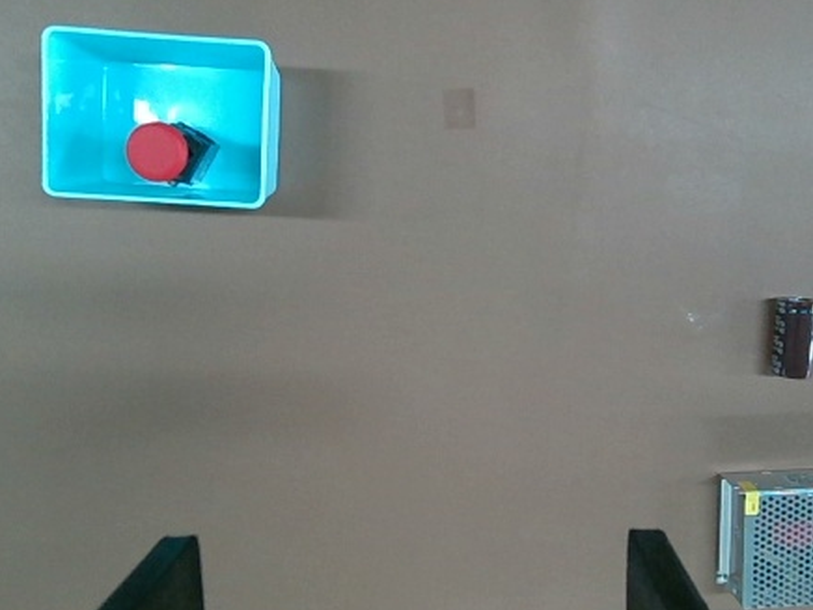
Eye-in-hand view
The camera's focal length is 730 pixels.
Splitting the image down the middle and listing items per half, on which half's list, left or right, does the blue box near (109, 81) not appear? right
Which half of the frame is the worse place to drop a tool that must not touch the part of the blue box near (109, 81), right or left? left
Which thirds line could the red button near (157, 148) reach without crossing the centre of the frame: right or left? left
